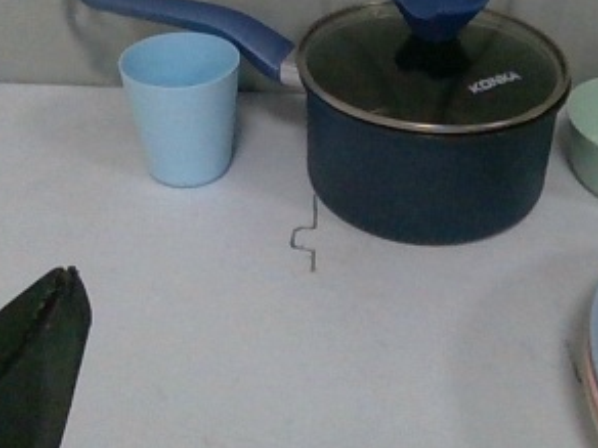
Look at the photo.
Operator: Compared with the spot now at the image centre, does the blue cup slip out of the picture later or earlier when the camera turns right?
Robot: earlier
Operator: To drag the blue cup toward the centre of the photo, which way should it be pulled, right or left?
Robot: right
